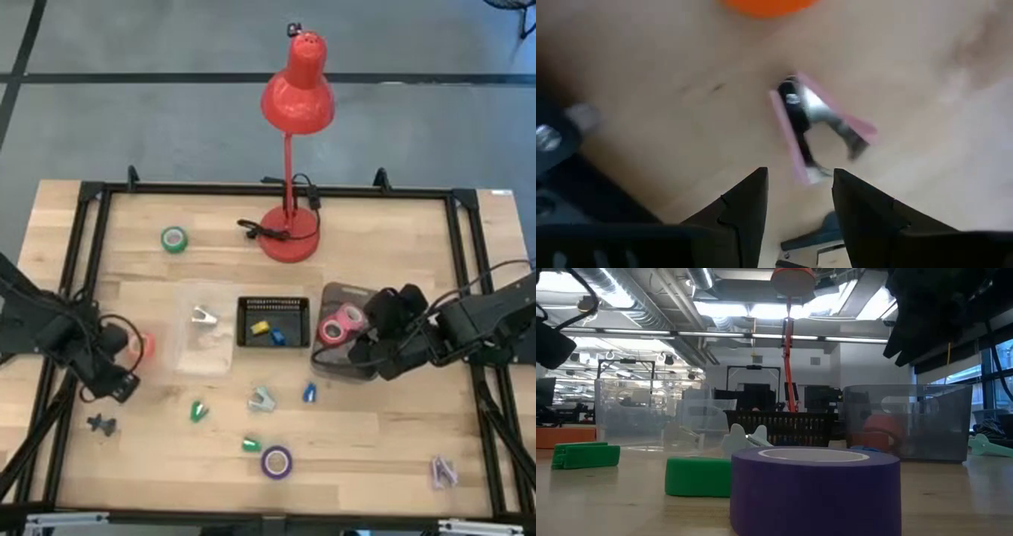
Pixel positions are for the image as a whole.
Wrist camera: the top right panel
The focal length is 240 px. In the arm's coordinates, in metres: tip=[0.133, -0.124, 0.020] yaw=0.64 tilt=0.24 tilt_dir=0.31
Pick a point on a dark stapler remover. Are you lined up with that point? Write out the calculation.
Dark stapler remover: at (808, 242)
Spot straight below the gripper: (779, 143)
Gap right in the image ≈ 0.019 m
Gap up in the image ≈ -0.079 m
Image right, in the arm's axes = (cos(yaw), sin(yaw)) = (cos(0.64), sin(0.64)) = (0.802, 0.597)
Image up, in the arm's axes = (-sin(yaw), cos(yaw)) = (-0.597, 0.802)
Move = gap right · image right + gap up · image up = 0.019 · (0.802, 0.597) + (-0.079) · (-0.597, 0.802) = (0.062, -0.052) m
New position = tip + move = (0.133, -0.124) + (0.062, -0.052) = (0.195, -0.176) m
Distance to move = √(0.062² + (-0.052)²) = 0.081 m
Lined up (within 0.02 m)? 0.081 ≥ 0.02, so no
